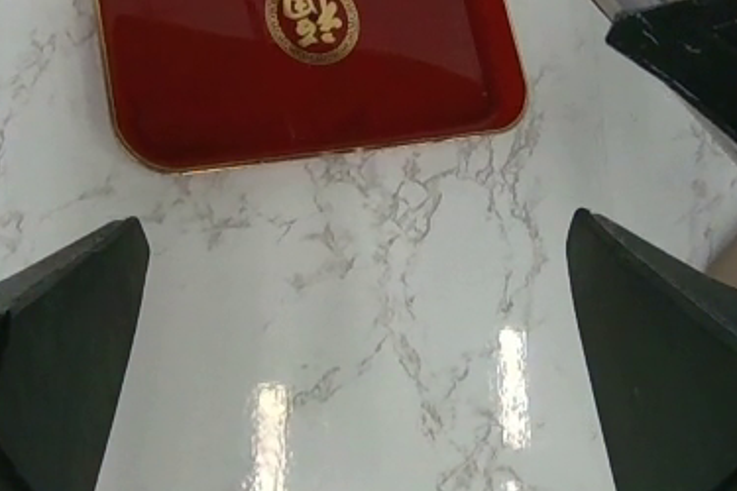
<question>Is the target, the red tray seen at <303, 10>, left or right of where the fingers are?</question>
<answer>The red tray seen at <303, 10>? left.</answer>
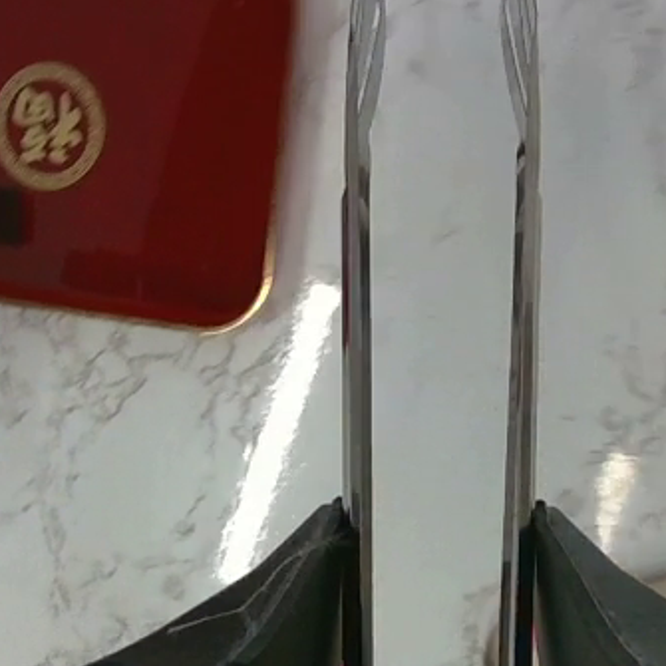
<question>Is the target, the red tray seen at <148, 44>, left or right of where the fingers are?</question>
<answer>The red tray seen at <148, 44>? left.</answer>
